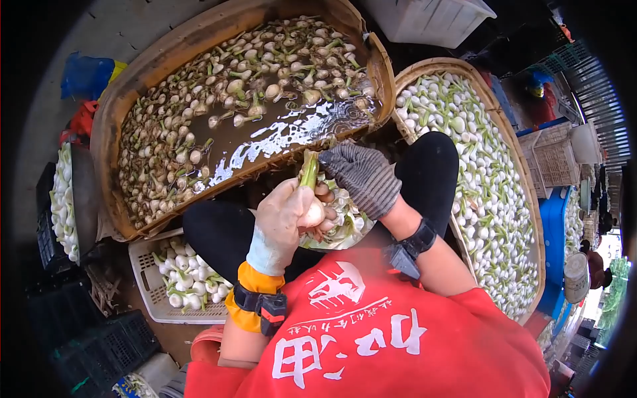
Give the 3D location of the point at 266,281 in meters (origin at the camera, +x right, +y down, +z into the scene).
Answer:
(-0.077, 0.093, 0.254)

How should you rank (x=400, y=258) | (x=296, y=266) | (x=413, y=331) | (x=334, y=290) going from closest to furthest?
1. (x=413, y=331)
2. (x=400, y=258)
3. (x=334, y=290)
4. (x=296, y=266)

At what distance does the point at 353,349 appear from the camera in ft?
0.586

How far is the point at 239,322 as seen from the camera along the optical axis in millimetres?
251

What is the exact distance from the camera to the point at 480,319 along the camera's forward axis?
6.56 inches

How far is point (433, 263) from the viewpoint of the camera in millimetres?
262

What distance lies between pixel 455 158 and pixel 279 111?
52.4cm

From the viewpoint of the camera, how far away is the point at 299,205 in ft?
0.800

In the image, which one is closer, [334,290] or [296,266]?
[334,290]

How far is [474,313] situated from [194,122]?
0.884 metres

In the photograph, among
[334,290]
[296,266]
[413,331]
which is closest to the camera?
[413,331]

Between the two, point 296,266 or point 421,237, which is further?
point 296,266

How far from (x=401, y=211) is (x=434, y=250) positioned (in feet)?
0.277

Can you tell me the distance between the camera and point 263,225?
0.248 m

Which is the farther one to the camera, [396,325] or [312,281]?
[312,281]

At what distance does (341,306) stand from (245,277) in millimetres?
134

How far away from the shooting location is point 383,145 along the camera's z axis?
2.797ft

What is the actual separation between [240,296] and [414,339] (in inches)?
9.01

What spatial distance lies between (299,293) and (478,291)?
286mm

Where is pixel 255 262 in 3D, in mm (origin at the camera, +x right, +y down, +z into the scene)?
(-89, 66, 248)

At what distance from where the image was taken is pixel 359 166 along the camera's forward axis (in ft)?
0.829

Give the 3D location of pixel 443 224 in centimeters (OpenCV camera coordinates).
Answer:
(26.9, 3.1, 40.4)

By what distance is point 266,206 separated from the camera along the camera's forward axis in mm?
259
